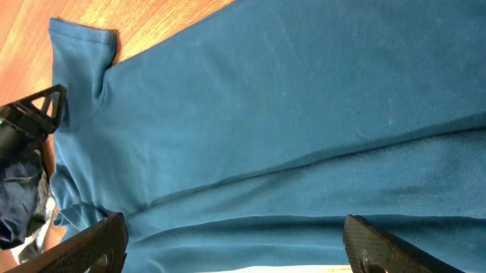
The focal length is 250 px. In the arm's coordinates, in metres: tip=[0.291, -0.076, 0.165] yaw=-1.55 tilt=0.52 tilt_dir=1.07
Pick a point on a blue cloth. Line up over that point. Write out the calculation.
Blue cloth: at (294, 118)
Spot straight below the gripper: (318, 142)
Error right in the image: about -0.026 m
Error up in the image: about 0.024 m
Image right, in the arm's axes = (cos(yaw), sin(yaw)) = (cos(-1.55), sin(-1.55)) = (0.021, -1.000)
Image up, in the arm's axes = (-sin(yaw), cos(yaw)) = (1.000, 0.021)
Move = error right * image right + error up * image up = -0.026 * (0.021, -1.000) + 0.024 * (1.000, 0.021) = (0.023, 0.027) m
New position = tip + move = (0.291, -0.076) + (0.023, 0.027) = (0.314, -0.049) m
Length of the move = sqrt(0.023^2 + 0.027^2) = 0.035 m
Already lined up (within 0.02 m)? 0.035 >= 0.02, so no
